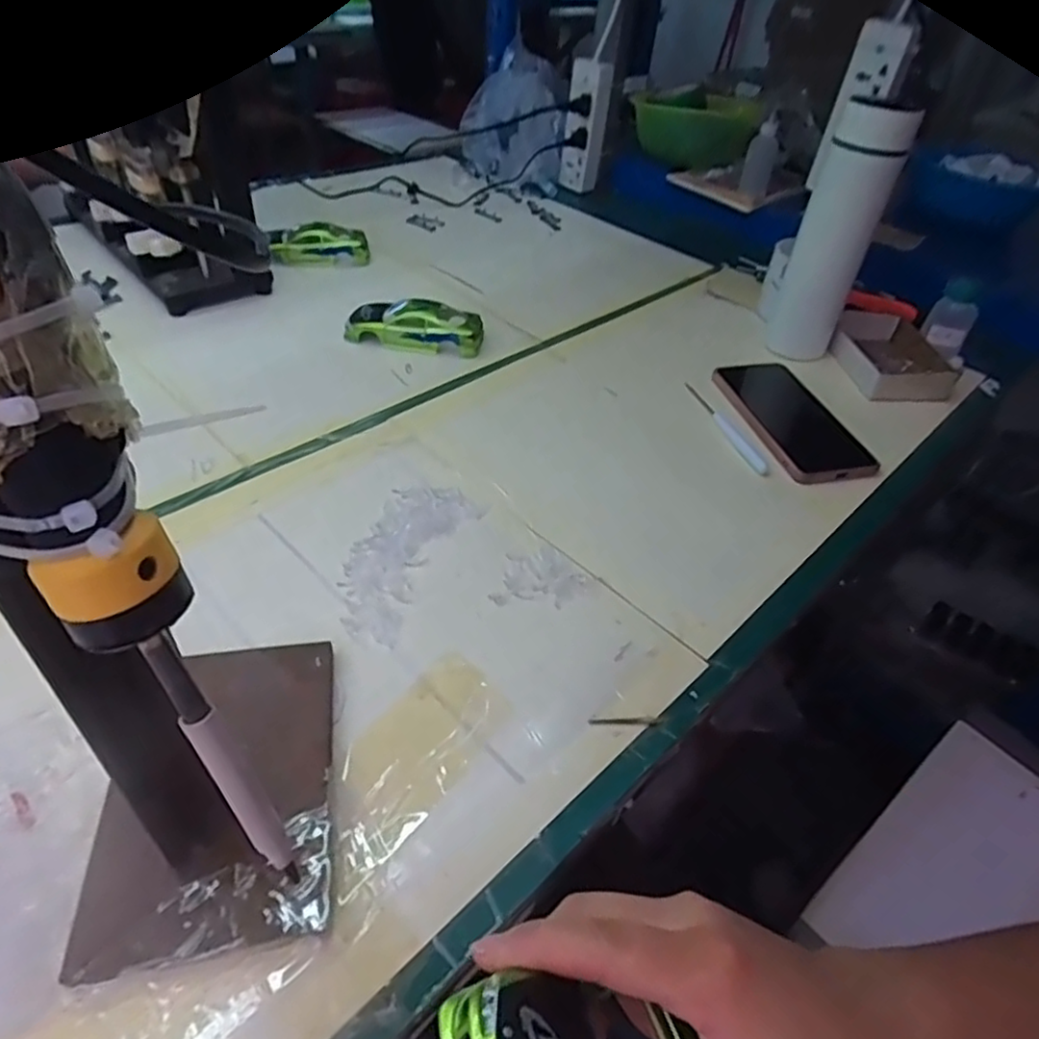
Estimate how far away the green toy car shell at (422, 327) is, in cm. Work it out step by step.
Edges: (348, 317), (484, 333)
Physical size across the line of sight: about 13.1 cm
Apparent size = sqrt((484 - 348)^2 + (333 - 317)^2) = 137 px
Focal length: about 680 px
Depth = focal length * physical size / apparent size = 680 * 13.1 / 137 = 65.0 cm
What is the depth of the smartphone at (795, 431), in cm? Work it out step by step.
Edges: (714, 371), (878, 471)
Physical size across the line of sight: about 17.4 cm
Apparent size = sqrt((878 - 714)^2 + (471 - 371)^2) = 192 px
Depth = focal length * physical size / apparent size = 680 * 17.4 / 192 = 61.6 cm
